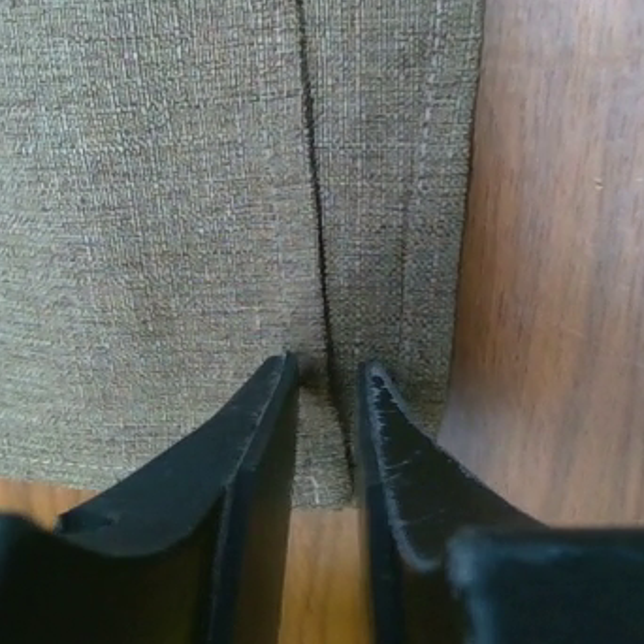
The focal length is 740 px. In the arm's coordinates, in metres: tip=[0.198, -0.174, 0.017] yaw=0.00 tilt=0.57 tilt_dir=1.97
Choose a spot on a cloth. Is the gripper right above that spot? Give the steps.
Cloth: pixel (83, 61)
Where the gripper would land: (332, 365)
Gap right in the picture ~ -0.049 m
Gap up in the picture ~ 0.060 m
Picture right, in the arm's axes = (cos(yaw), sin(yaw)) = (cos(0.00), sin(0.00)) = (1.000, 0.000)
Picture up, in the arm's axes = (-sin(yaw), cos(yaw)) = (0.000, 1.000)
Move = gap right * picture right + gap up * picture up = -0.049 * (1.000, 0.000) + 0.060 * (0.000, 1.000) = (-0.049, 0.060) m
Goal = tip + move = (0.198, -0.174) + (-0.049, 0.060) = (0.149, -0.114) m
Length of the move = sqrt((-0.049)**2 + 0.060**2) = 0.077 m
Lined up (within 0.02 m)? 0.077 >= 0.02, so no
